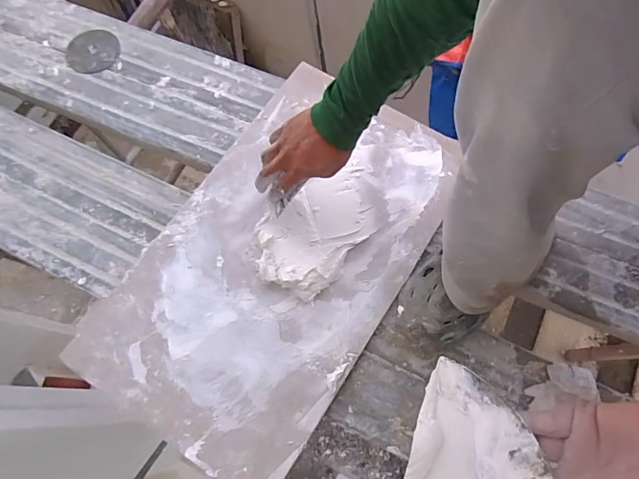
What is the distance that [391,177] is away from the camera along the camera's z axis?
2.187 feet

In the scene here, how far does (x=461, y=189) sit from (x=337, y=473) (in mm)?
1959

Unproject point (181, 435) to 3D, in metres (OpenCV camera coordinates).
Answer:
(-0.176, 0.254, 0.567)

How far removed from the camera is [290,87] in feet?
2.41

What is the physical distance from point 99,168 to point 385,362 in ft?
1.81

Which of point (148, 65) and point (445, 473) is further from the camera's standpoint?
point (148, 65)

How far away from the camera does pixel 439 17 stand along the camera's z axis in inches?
15.65

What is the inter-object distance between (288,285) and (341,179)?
190 mm

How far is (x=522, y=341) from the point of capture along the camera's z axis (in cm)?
258.6

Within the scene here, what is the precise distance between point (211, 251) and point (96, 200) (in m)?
0.22

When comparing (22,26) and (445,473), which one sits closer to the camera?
(445,473)

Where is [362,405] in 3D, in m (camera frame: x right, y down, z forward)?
(0.061, 0.227, 0.573)

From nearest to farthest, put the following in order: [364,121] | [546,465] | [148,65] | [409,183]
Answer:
[546,465] → [364,121] → [409,183] → [148,65]

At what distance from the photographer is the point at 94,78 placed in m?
0.80

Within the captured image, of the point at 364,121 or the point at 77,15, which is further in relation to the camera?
the point at 77,15

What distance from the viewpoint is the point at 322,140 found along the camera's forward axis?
53.4cm

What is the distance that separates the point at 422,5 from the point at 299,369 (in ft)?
1.51

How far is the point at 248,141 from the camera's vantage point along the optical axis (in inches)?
28.01

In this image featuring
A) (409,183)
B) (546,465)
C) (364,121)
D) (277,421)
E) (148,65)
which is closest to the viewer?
(546,465)

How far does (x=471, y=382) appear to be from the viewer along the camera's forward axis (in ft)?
1.01

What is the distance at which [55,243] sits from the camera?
2.263ft

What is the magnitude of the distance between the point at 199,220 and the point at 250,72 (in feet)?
0.96

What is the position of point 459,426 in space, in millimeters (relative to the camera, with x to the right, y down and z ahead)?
(103, 136, 298)
